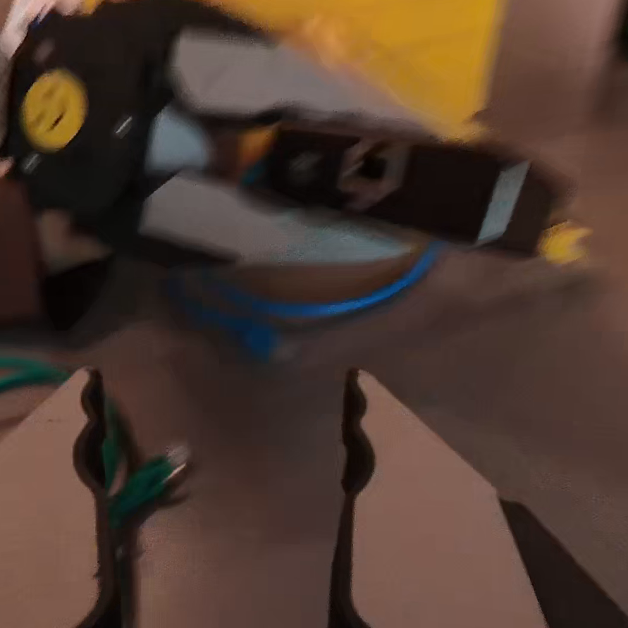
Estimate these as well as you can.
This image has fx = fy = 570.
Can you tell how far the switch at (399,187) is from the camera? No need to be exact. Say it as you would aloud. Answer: Eight inches.
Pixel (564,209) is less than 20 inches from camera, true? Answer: Yes.
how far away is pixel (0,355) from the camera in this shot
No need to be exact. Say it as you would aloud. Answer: Twelve inches.
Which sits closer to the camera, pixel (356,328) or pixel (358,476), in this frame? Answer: Pixel (358,476).
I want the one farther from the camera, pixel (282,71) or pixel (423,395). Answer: Pixel (423,395).
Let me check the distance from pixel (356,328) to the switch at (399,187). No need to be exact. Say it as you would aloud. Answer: Four inches.
